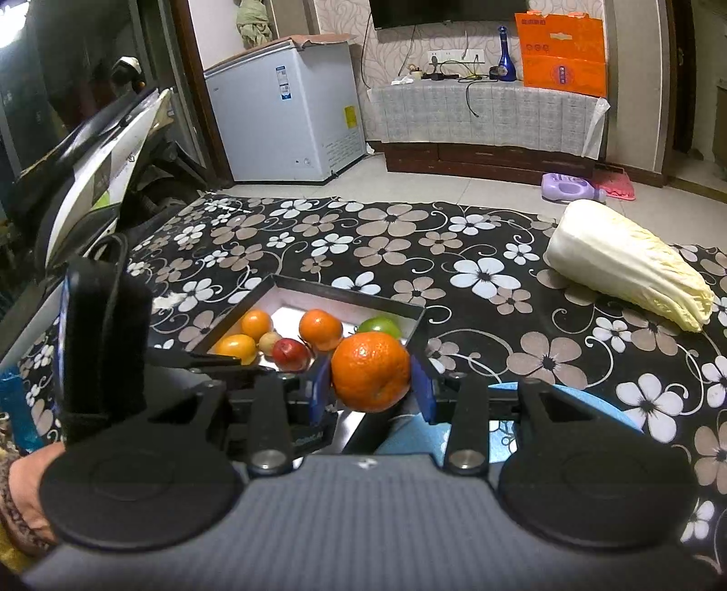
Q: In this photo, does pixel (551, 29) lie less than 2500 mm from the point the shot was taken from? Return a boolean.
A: True
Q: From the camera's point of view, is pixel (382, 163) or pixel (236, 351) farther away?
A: pixel (382, 163)
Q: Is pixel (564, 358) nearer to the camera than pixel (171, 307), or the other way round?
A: pixel (564, 358)
